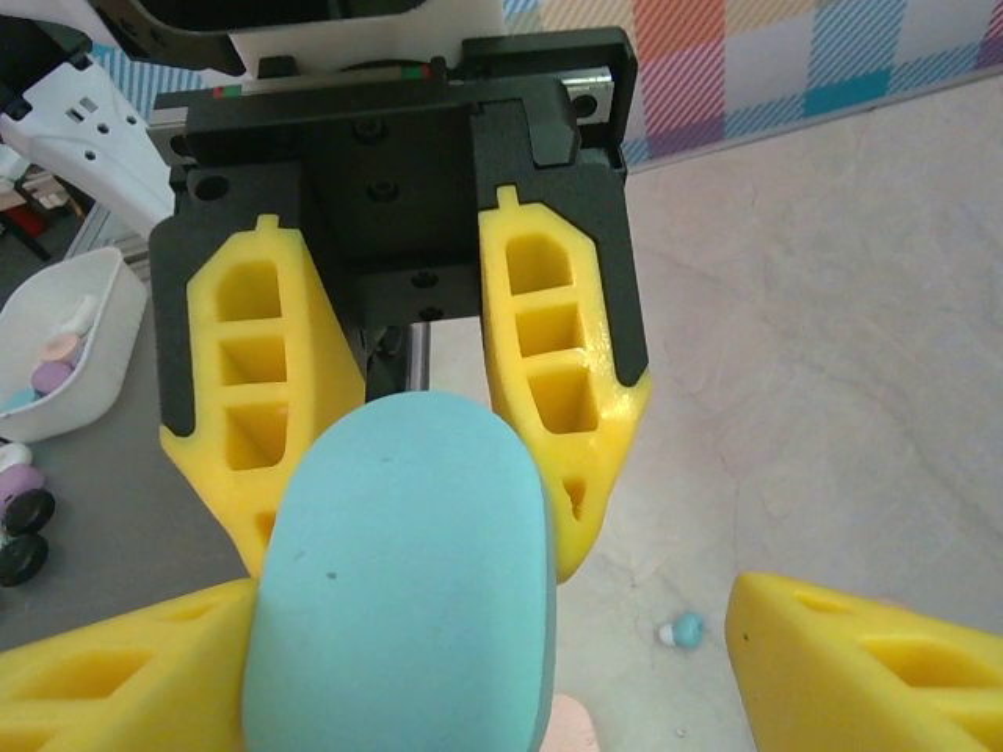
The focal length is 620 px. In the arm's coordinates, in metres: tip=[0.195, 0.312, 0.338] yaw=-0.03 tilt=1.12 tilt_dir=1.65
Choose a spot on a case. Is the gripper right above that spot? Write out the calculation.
Case: at (408, 596)
Where the gripper would land: (504, 610)
Error right in the image ≈ -0.008 m
Error up in the image ≈ -0.002 m
Image right, in the arm's axes = (cos(yaw), sin(yaw)) = (cos(-0.03), sin(-0.03)) = (1.000, -0.030)
Image up, in the arm's axes = (-sin(yaw), cos(yaw)) = (0.030, 1.000)
Move = error right × image right + error up × image up = -0.008 × (1.000, -0.030) + (-0.002) × (0.030, 1.000) = (-0.008, -0.002) m
New position = tip + move = (0.195, 0.312) + (-0.008, -0.002) = (0.187, 0.310) m
Length of the move = √((-0.008)² + (-0.002)²) = 0.008 m
Lined up (within 0.02 m)? 0.008 < 0.02, so yes
